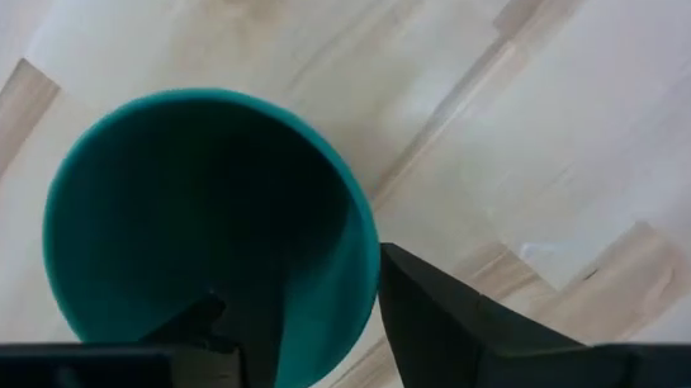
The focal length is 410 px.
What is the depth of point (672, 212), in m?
0.182
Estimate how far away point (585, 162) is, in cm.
18.0
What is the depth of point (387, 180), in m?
0.188
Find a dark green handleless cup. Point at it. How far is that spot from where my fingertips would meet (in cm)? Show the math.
Where the fingertips would meet: at (331, 260), depth: about 11.0 cm
Dark green handleless cup: at (212, 230), depth: about 16.7 cm
Ahead = object depth - fingertip depth = 16.7 - 11.0 = 5.7 cm
Right of the fingertips: about -4.3 cm
Down from the fingertips: about -0.2 cm
Total distance = sqrt(ahead^2 + right^2 + down^2) = sqrt(5.7^2 + (-4.3)^2 + (-0.2)^2) = 7.1 cm
